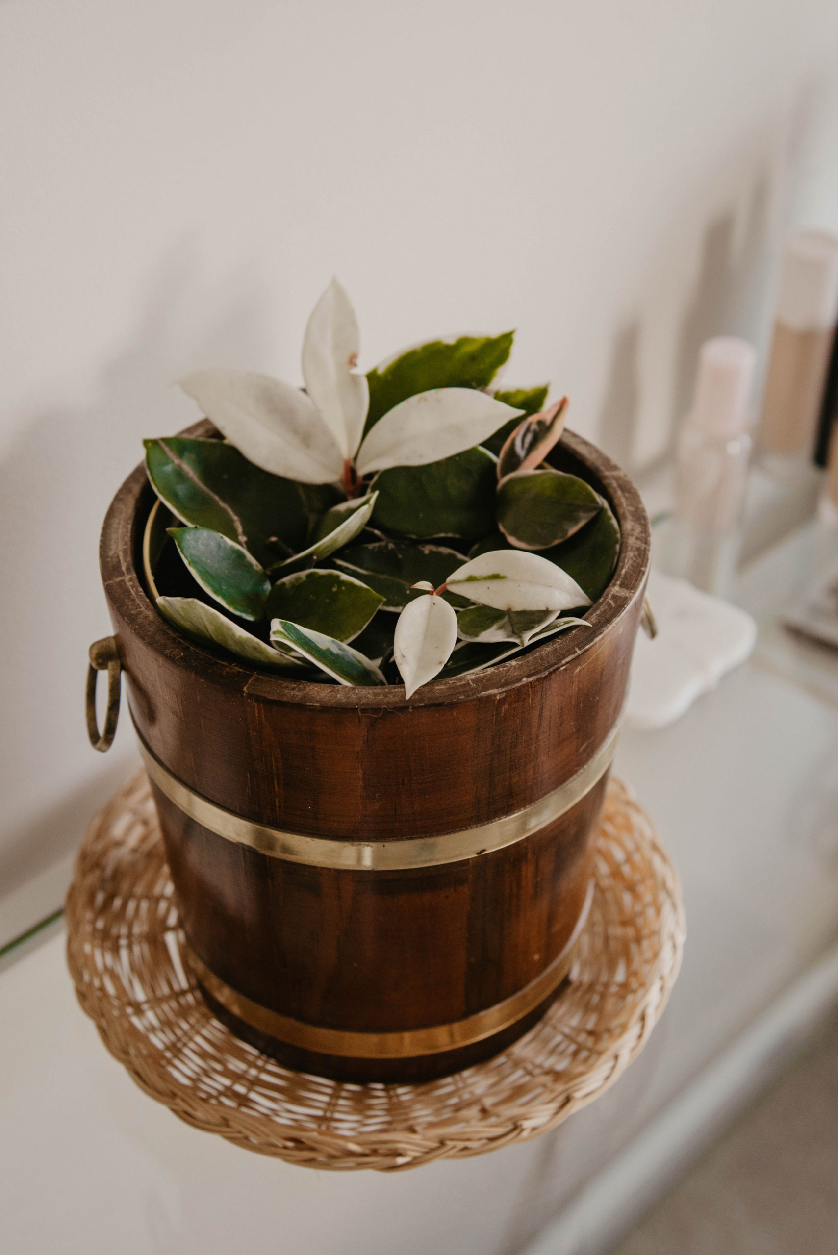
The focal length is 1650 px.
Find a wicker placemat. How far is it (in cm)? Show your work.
Position in the image: (363, 1114)
Edges: (82, 1003), (654, 1018)
Apparent size = √((654 - 82)² + (1018 - 1003)²) = 572 px
Real size ≈ 23.3 cm
Depth = focal length · real size / apparent size = 1650 · 23.3 / 572 = 67.2 cm
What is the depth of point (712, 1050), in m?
0.802
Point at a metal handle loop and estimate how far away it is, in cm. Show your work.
Position in the image: (114, 688)
Edges: (100, 752), (106, 637)
Apparent size = √((106 - 100)² + (752 - 637)²) = 115 px
Real size ≈ 4.2 cm
Depth = focal length · real size / apparent size = 1650 · 4.2 / 115 = 60.3 cm
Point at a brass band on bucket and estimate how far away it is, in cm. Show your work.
Position in the image: (383, 850)
Edges: (183, 812), (601, 778)
Apparent size = √((601 - 183)² + (812 - 778)²) = 419 px
Real size ≈ 14.5 cm
Depth = focal length · real size / apparent size = 1650 · 14.5 / 419 = 57.1 cm
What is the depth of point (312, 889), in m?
0.580
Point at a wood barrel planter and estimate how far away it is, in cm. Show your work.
Position in the image: (382, 819)
Edges: (181, 895), (618, 724)
Apparent size = √((618 - 181)² + (895 - 724)²) = 469 px
Real size ≈ 16.6 cm
Depth = focal length · real size / apparent size = 1650 · 16.6 / 469 = 58.4 cm
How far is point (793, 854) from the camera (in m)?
0.877
